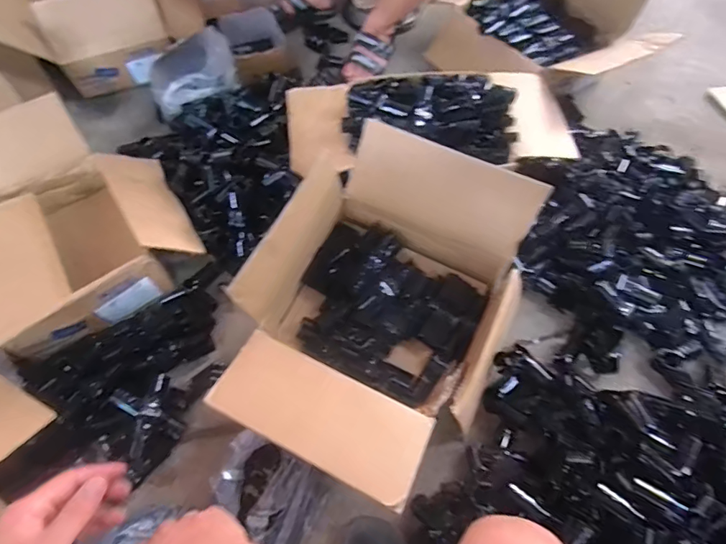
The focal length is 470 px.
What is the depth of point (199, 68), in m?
1.07
